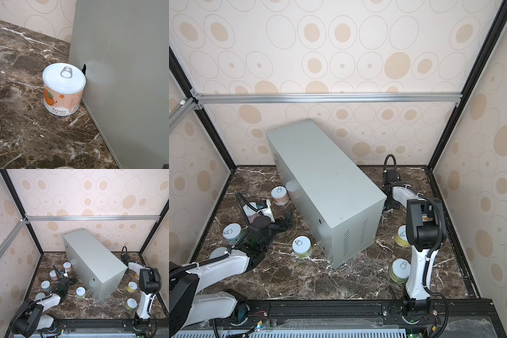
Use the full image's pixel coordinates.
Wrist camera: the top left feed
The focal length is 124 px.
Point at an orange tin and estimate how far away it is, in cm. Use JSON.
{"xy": [63, 89], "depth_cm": 20.8}
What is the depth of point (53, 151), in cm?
20.2
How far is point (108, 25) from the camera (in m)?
0.163
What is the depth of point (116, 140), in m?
0.203
